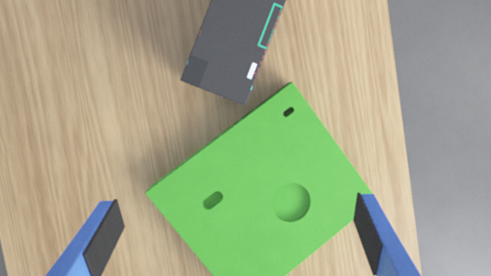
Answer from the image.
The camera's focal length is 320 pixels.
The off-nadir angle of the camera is 9°.
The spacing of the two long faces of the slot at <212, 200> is 1 cm.
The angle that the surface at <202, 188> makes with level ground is 0°.
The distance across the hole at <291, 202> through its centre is 4 cm.
